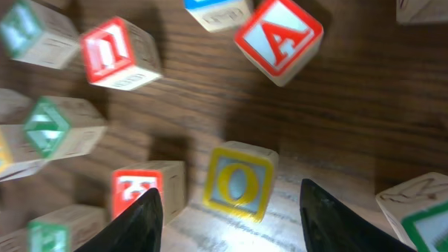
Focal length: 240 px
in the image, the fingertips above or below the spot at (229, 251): Above
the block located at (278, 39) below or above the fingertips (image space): Above
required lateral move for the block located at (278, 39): Right
